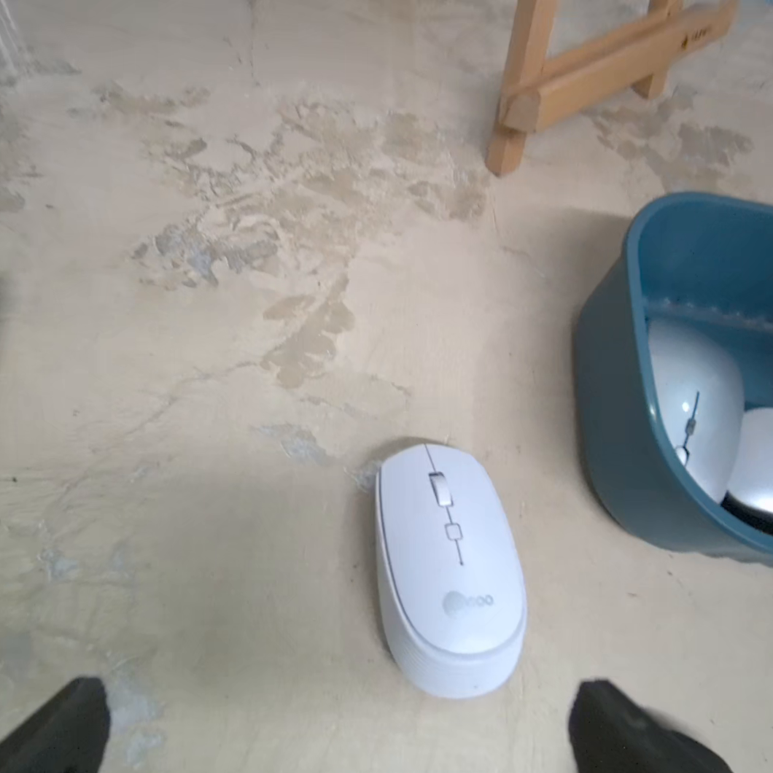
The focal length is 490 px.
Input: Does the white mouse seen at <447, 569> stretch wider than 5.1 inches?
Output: Nope
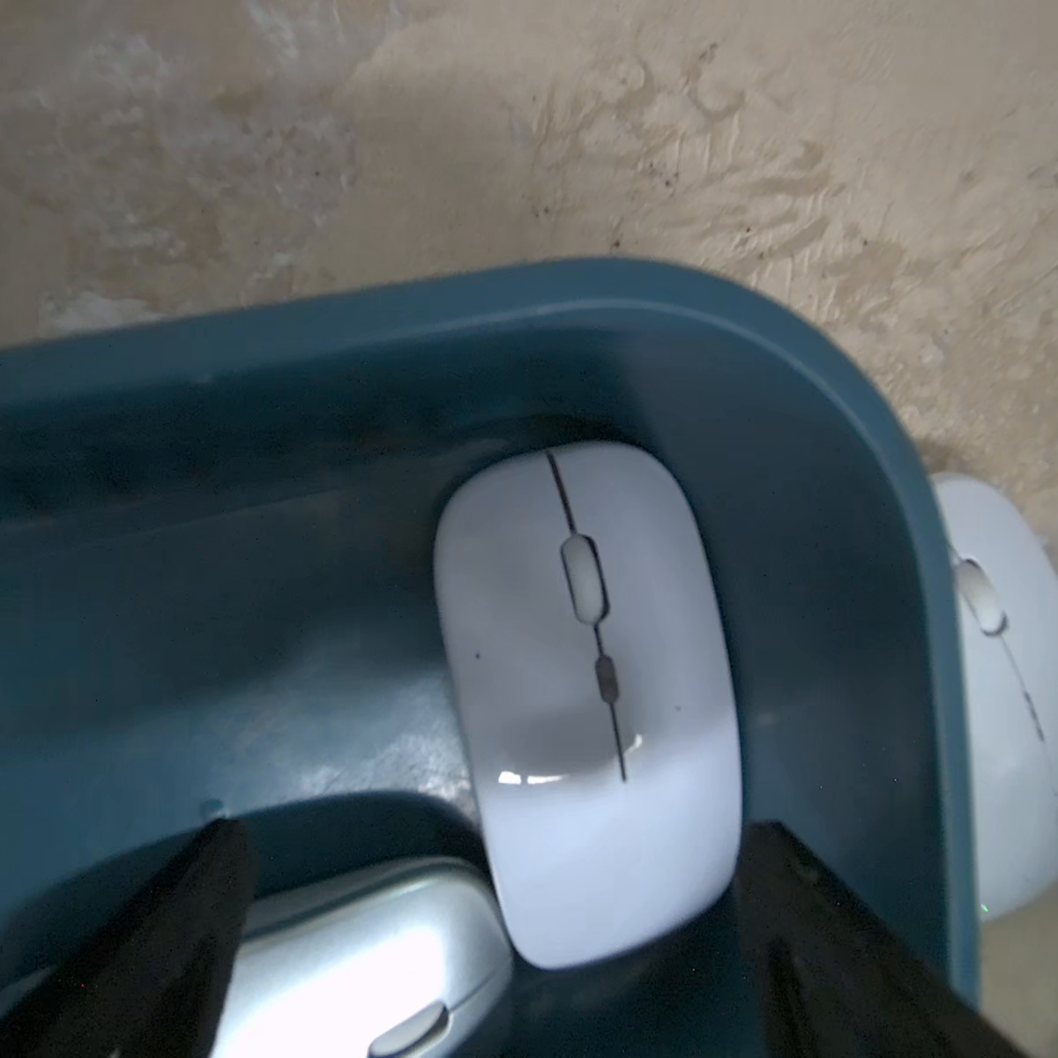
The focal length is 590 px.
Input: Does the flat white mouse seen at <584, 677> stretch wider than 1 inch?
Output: Yep
